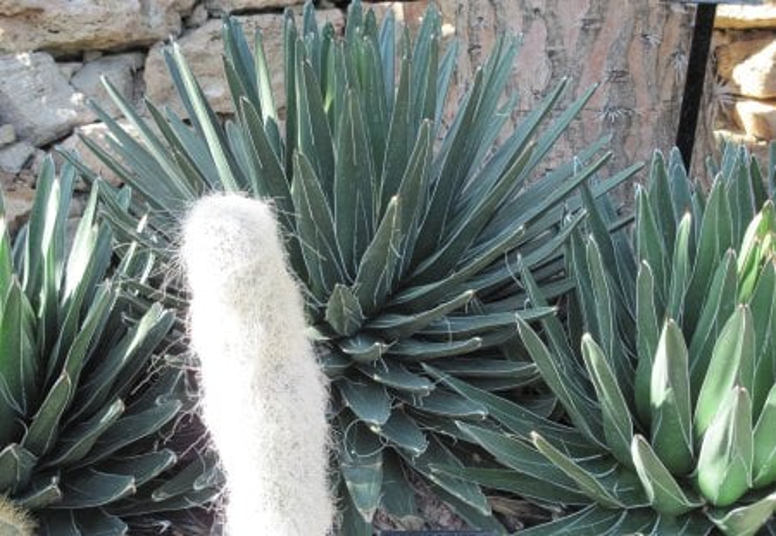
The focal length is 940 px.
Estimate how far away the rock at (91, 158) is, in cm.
275.8
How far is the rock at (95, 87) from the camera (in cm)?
278.9
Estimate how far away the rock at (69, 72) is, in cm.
276.2
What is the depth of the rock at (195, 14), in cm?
288.9
